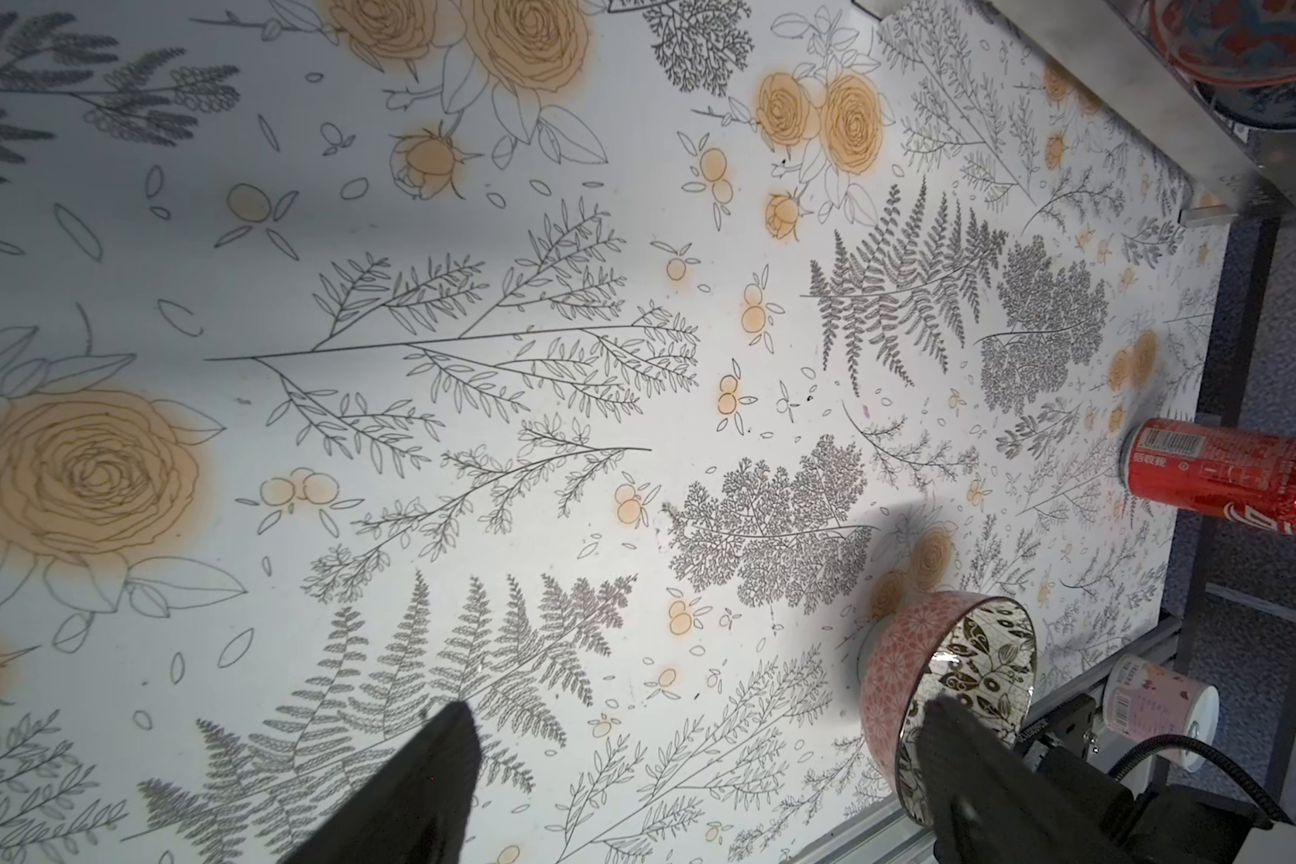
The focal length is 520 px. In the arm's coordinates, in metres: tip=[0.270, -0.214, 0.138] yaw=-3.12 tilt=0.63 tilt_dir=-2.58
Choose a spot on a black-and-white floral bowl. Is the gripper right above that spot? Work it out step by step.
Black-and-white floral bowl: pixel (908, 656)
Where the gripper would land: (522, 525)
Offset right in the image ≈ 0.167 m
Offset up in the image ≈ -0.079 m
Image right, in the arm's axes = (cos(yaw), sin(yaw)) = (cos(-3.12), sin(-3.12)) = (-1.000, -0.022)
Image up, in the arm's axes = (-sin(yaw), cos(yaw)) = (0.022, -1.000)
Move = offset right × image right + offset up × image up = 0.167 × (-1.000, -0.022) + (-0.079) × (0.022, -1.000) = (-0.169, 0.075) m
Target = tip + move = (0.270, -0.214) + (-0.169, 0.075) = (0.101, -0.139) m
Length of the move = √((-0.169)² + 0.075²) = 0.185 m
Lined up (within 0.02 m)? 0.185 ≥ 0.02, so no
